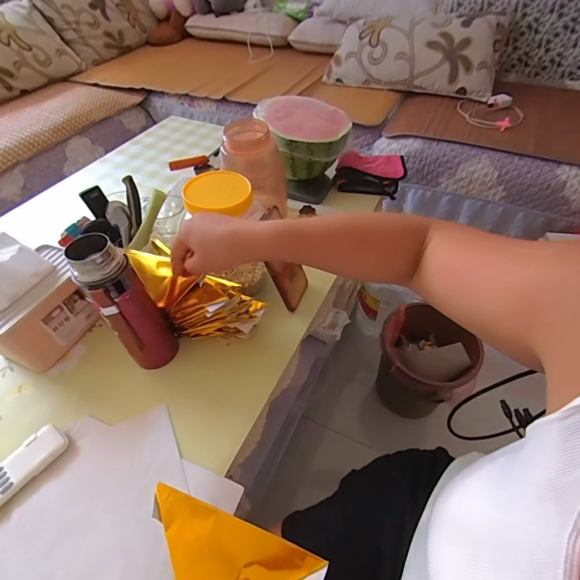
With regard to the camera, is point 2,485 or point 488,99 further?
point 488,99

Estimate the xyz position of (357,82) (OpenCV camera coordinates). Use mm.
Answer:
(276, -834, 1350)

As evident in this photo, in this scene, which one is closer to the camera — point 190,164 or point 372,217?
point 372,217

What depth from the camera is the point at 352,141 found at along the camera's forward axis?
120.4 centimetres

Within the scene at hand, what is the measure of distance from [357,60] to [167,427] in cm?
144.3

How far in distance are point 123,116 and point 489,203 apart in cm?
144.4

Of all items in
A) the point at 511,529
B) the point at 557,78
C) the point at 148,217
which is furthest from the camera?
the point at 557,78

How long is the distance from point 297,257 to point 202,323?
7.76 inches

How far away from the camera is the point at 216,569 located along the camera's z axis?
300mm

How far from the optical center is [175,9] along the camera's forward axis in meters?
1.821

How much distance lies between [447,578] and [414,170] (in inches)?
42.53

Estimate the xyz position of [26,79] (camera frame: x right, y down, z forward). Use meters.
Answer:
(-1.094, -0.874, 1.420)

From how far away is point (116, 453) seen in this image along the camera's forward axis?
1.383 feet

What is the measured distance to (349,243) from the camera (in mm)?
377

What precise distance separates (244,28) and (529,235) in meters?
1.656

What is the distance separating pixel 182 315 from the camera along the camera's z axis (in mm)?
485

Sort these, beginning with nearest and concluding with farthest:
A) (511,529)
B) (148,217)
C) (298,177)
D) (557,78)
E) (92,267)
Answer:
(511,529), (92,267), (148,217), (298,177), (557,78)

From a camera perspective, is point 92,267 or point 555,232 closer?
point 92,267

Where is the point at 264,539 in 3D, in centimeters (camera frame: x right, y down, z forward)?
(-2.5, 24.3, 31.7)

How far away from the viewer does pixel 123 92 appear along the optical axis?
1.434 metres

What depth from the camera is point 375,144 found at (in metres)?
1.159

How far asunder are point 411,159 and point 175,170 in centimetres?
74.5

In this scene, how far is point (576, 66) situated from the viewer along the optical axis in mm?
1323
